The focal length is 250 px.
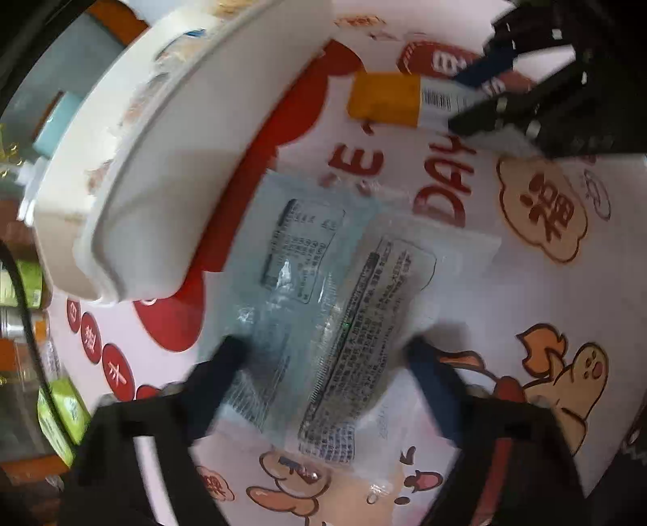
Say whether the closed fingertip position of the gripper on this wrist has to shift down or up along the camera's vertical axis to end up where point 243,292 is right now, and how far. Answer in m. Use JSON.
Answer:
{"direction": "up", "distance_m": 0.026}

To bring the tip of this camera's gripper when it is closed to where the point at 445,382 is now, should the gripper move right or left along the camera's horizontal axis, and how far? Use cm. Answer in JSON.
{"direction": "right", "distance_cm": 4.2}

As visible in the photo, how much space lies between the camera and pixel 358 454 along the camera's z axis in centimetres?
9.0

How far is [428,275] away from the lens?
0.101 meters

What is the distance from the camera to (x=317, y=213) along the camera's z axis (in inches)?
4.42

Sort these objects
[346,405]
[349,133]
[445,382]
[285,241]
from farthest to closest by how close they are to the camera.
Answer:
[349,133] → [285,241] → [346,405] → [445,382]

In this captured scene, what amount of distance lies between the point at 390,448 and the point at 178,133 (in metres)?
0.178

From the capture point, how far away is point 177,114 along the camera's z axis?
0.277 ft

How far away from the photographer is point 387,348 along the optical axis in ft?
0.320

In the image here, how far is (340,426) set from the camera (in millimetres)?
91

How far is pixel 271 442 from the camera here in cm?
9.9

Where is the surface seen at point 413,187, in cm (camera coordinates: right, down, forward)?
(5.2, -5.0, 12.9)

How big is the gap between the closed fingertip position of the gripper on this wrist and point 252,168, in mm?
117

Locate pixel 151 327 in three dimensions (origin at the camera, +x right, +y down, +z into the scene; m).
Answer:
(-0.130, 0.041, 0.154)

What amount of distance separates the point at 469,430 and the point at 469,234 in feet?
0.336

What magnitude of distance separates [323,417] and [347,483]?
0.237 feet

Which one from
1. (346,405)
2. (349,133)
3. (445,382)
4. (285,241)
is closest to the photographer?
(445,382)

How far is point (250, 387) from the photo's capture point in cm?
10.4

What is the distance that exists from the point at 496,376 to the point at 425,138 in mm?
150

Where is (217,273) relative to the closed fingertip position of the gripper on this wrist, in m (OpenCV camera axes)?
(-0.065, -0.035, 0.016)

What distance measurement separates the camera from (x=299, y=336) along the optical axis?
0.334ft

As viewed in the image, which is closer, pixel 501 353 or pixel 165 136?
pixel 165 136

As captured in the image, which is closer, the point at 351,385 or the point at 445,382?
the point at 445,382

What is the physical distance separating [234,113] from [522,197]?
0.186 metres

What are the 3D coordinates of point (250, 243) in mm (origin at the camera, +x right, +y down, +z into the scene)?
(-35, -15, 120)

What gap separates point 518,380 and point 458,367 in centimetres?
4.4

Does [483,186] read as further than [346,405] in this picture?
Yes
